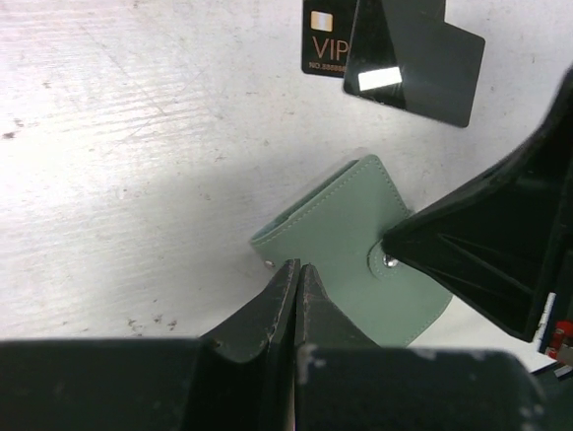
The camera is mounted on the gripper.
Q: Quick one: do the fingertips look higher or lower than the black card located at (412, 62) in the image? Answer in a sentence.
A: The fingertips are lower in the image.
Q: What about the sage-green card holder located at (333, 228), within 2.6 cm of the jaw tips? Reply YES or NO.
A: NO
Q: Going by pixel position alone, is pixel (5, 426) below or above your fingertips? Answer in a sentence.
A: In the shot, pixel (5, 426) is below the fingertips.
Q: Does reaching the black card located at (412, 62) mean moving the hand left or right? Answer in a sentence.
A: With respect to the fingers, the black card located at (412, 62) is located on the right.
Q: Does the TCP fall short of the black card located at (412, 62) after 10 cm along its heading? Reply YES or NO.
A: YES
